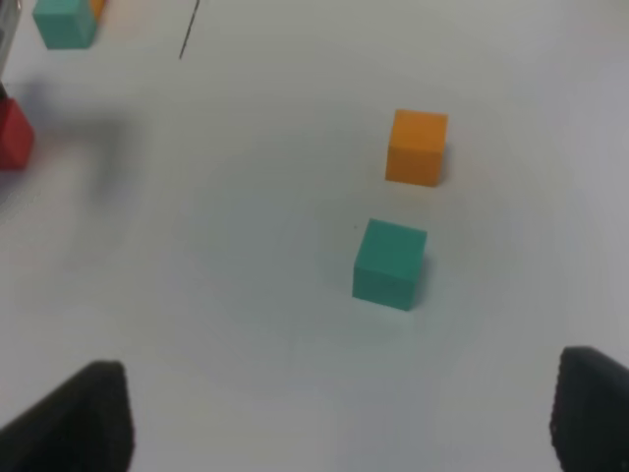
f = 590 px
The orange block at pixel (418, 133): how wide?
around 4.0 centimeters
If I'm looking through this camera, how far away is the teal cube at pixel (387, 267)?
around 37.6 centimeters
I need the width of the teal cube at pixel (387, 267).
around 4.0 centimeters
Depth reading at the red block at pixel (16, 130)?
around 47.0 centimeters
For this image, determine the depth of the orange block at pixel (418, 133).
around 44.7 centimeters
